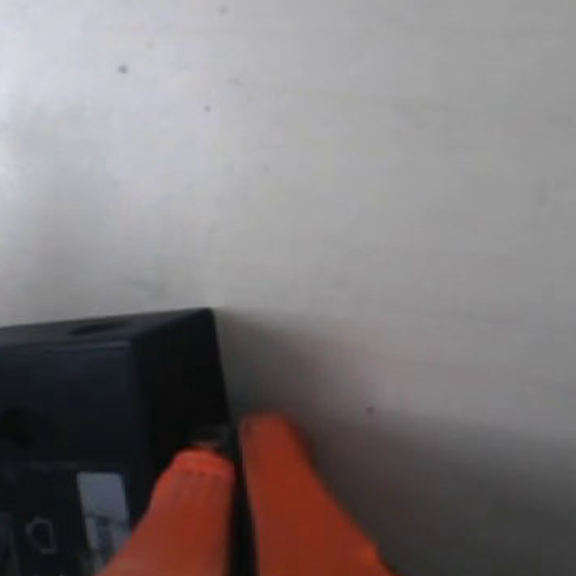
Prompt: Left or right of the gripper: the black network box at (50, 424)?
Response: Left.

